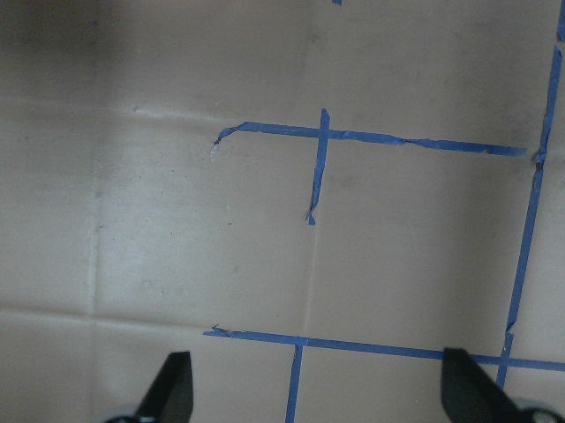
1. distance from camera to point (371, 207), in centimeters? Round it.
Around 46 cm.
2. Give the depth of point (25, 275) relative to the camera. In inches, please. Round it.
About 19 in from the camera.
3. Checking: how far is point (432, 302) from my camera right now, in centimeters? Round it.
47 cm or so.
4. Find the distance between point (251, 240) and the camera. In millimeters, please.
Point (251, 240) sits about 465 mm away.
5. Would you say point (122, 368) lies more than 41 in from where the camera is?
No.
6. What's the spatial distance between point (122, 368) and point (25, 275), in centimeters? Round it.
About 16 cm.
